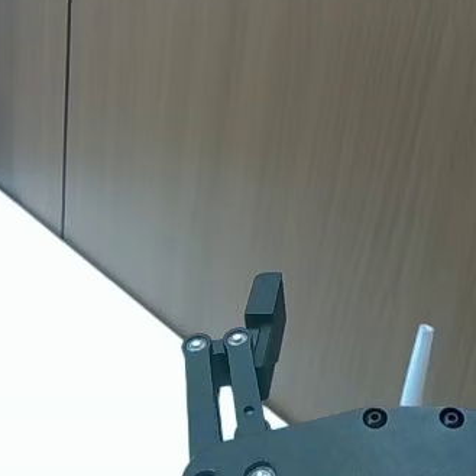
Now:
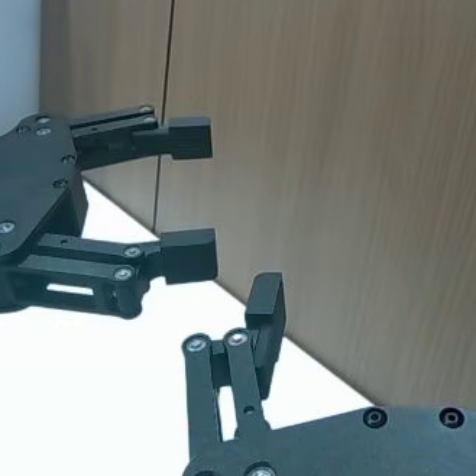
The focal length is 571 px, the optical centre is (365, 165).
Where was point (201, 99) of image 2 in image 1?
[101, 99]
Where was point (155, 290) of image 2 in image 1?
[53, 303]
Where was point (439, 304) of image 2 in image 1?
[333, 312]
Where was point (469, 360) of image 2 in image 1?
[365, 371]
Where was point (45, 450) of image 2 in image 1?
out of view
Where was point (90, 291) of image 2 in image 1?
out of view
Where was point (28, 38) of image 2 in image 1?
out of view
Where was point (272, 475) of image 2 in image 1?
on the gripper
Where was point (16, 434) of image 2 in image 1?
out of view
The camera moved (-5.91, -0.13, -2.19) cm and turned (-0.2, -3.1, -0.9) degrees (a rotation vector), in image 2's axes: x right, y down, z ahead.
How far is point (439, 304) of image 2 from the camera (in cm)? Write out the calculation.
In image 1: (333, 312)
Lens distortion: small
With the camera's turn undone = (333, 312) rotated by (0.2, 3.1, 0.9) degrees = (362, 309)
Parallax in x = 362 - 439 = -77 px
Pixels from centre = 362 - 365 = -3 px
Depth = (focal length × move right - pixels from centre × move ahead) / parallax = (571 × (-5.91) - (-3) × (-2.19)) / (-77) = (-3374.61 - 6.57) / (-77) = -3381.18 / (-77) = 43.9 cm
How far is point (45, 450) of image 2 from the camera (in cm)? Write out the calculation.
In image 1: out of view, so can't triangulate
Depth by eye ≈ 38.9 cm
